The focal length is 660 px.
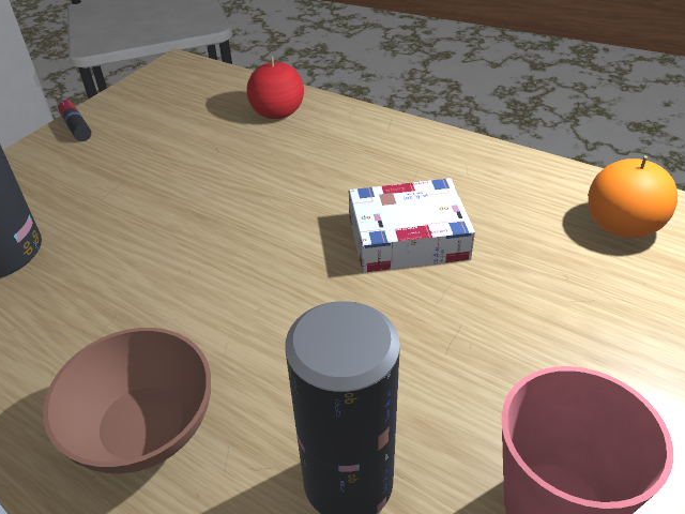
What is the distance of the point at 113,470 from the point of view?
1.206ft

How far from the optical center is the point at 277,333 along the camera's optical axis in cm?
48.2

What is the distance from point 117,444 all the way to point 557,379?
0.878 feet

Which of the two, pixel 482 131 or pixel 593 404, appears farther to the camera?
pixel 482 131

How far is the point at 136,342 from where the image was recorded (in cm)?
44.0

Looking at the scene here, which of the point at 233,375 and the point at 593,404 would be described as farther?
the point at 233,375

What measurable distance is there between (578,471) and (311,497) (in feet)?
0.51

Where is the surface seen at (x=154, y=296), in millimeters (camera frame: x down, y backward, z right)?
(31, -513, -148)

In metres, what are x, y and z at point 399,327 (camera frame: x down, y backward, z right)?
(0.051, -0.483, 0.041)

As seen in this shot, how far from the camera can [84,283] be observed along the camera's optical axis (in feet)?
1.72

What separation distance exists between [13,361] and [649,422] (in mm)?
413

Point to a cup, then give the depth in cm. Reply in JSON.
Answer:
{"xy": [581, 444], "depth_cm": 38.1}

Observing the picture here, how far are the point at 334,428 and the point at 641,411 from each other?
0.517 ft

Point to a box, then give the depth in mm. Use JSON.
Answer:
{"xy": [410, 225], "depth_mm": 519}

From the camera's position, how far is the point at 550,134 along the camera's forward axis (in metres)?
2.17

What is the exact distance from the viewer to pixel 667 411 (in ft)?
1.40

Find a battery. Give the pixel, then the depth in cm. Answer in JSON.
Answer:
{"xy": [74, 121], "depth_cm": 67.6}

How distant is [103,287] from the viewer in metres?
0.52

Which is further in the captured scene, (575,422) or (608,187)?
(608,187)

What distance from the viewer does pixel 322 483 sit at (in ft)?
1.15
